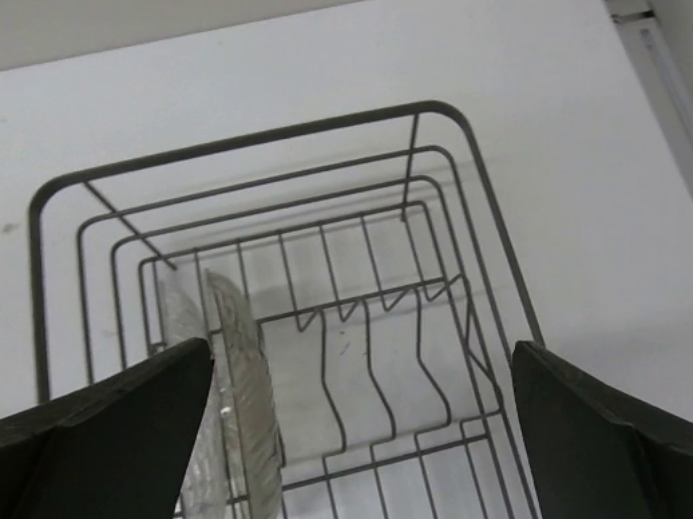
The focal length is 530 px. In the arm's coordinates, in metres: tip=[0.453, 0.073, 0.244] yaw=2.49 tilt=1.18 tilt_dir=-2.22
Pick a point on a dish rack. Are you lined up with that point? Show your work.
Dish rack: at (357, 229)
Spot straight below the gripper: (380, 411)
Offset right in the image ≈ -0.018 m
Offset up in the image ≈ 0.134 m
Image right, in the arm's axes = (cos(yaw), sin(yaw)) = (cos(2.49), sin(2.49)) = (-0.795, 0.606)
Image up, in the arm's axes = (-sin(yaw), cos(yaw)) = (-0.606, -0.795)
Move = offset right × image right + offset up × image up = -0.018 × (-0.795, 0.606) + 0.134 × (-0.606, -0.795) = (-0.067, -0.117) m
Goal = tip + move = (0.453, 0.073) + (-0.067, -0.117) = (0.386, -0.044) m
Length of the move = √((-0.067)² + (-0.117)²) = 0.135 m
Lined up (within 0.02 m)? 0.135 ≥ 0.02, so no
